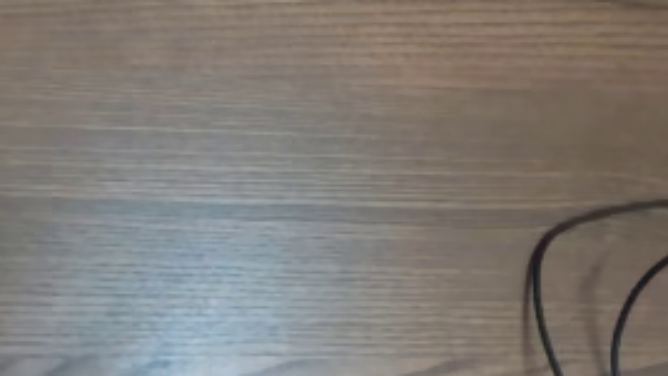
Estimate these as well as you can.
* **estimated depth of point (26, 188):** 17.4 inches
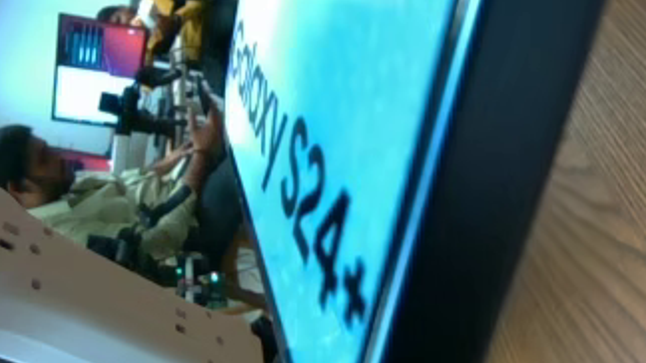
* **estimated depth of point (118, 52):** 127.9 inches
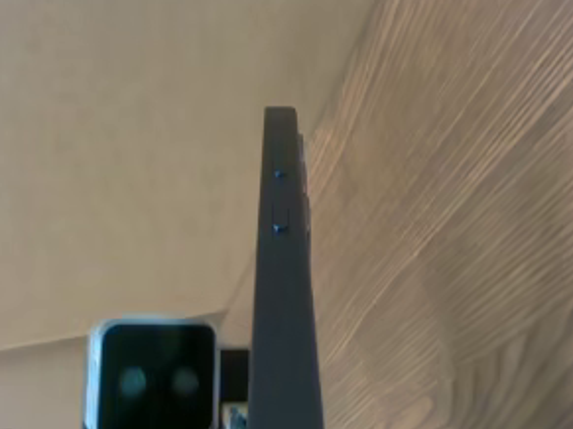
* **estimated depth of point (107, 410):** 8.3 inches
